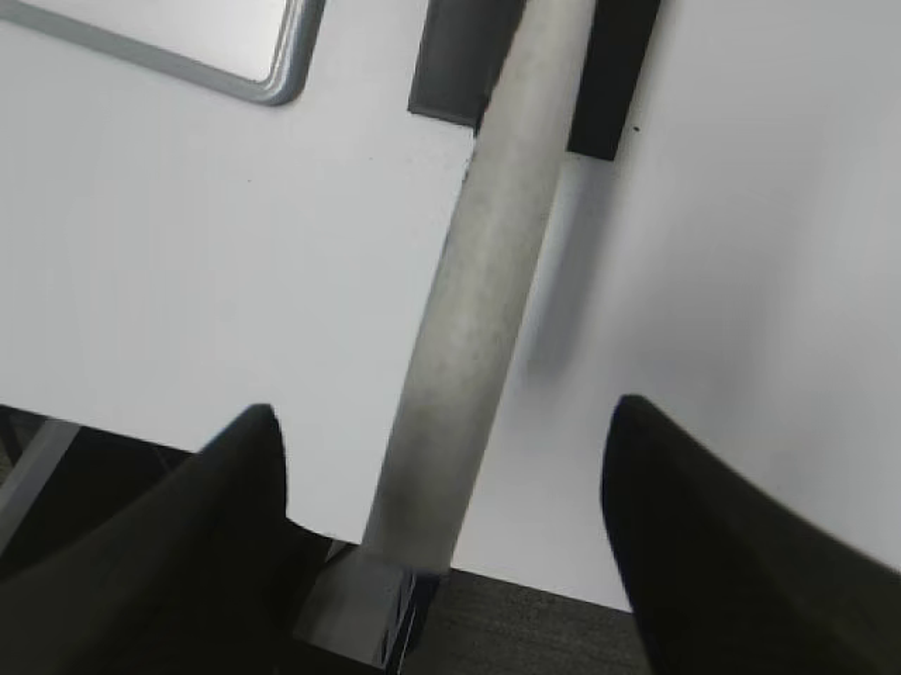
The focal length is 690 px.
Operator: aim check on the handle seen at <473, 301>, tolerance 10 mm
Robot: no
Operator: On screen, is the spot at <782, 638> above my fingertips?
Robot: No.
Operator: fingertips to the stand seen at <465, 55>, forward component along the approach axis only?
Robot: The approach depth from the fingertips to the stand seen at <465, 55> is about 164 mm.
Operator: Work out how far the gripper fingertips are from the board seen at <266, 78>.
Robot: The gap between the jaw tips and the board seen at <266, 78> is about 184 mm.
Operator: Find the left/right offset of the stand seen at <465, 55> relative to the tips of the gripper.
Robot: To be in line with the stand seen at <465, 55>, the fingertips should slide 10 mm to the right.
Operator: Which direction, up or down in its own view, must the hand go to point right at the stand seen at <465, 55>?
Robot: To point right at the stand seen at <465, 55>, the image-frame shift for the gripper is up.
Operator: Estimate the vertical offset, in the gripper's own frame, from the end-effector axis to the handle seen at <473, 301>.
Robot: The up/down move of the end effector in its own frame that lines it up with the handle seen at <473, 301> is 25 mm up.
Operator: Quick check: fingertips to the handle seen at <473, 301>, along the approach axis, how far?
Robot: The approach-axis offset between the TCP and the handle seen at <473, 301> is 10 mm.
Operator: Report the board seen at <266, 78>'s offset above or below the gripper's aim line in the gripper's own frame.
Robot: For the arm to point straight at the board seen at <266, 78>, its up/down shift in the gripper's frame is 46 mm up.
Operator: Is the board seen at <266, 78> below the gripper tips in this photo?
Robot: No.
